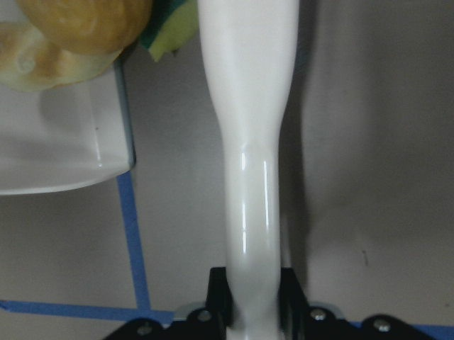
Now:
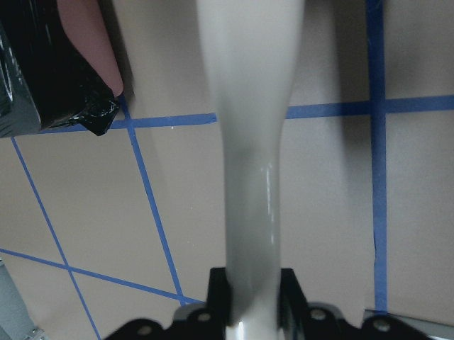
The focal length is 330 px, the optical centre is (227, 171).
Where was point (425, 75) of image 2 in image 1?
[181, 292]
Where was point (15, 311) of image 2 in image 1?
out of view
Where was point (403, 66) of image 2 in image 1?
[162, 281]
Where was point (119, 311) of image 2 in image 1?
out of view
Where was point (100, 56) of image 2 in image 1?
out of view
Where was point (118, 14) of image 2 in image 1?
out of view
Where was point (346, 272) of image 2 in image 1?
out of view
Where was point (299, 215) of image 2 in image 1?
out of view
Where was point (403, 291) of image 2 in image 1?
out of view
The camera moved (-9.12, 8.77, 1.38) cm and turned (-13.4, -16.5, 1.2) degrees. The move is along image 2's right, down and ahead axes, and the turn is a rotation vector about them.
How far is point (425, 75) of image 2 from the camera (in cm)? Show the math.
In image 1: (181, 292)
Lens distortion: small
Corrected for the turn = (181, 292) rotated by (13.4, 16.5, -1.2) degrees = (279, 210)
Parallax in x = 279 - 425 = -146 px
Pixels from centre = 279 - 227 = 52 px
Depth = (focal length * move right - pixels from centre * move ahead) / parallax = (330 * (-9.12) - 52 * 1.38) / (-146) = (-3009.6 - 71.76) / (-146) = -3081.36 / (-146) = 21.1 cm
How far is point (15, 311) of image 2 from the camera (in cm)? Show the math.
In image 1: out of view, so can't triangulate
Depth by eye ~ 71.3 cm
